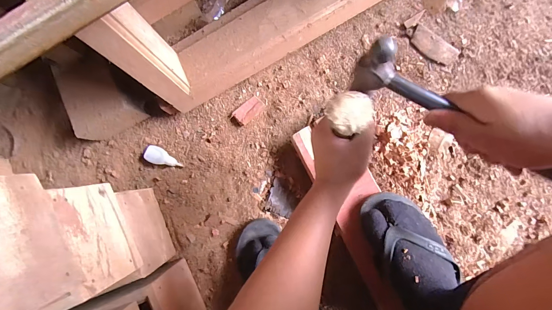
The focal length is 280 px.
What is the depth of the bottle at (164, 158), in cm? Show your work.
Edges: (143, 152), (183, 166)
True size: about 8.9 cm
Apparent size = sqrt((183 - 143)^2 + (166 - 152)^2) = 42 px
Depth = focal length * true size / apparent size = 280 * 8.9 / 42 = 59.3 cm
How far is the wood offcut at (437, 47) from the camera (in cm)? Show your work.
Edges: (413, 32), (455, 61)
True size: about 9.6 cm
Apparent size = sqrt((455 - 413)^2 + (61 - 32)^2) = 51 px
Depth = focal length * true size / apparent size = 280 * 9.6 / 51 = 52.7 cm
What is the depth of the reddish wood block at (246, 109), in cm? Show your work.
Edges: (235, 121), (261, 100)
True size: about 6.9 cm
Apparent size = sqrt((261 - 235)^2 + (121 - 100)^2) = 33 px
Depth = focal length * true size / apparent size = 280 * 6.9 / 33 = 58.5 cm
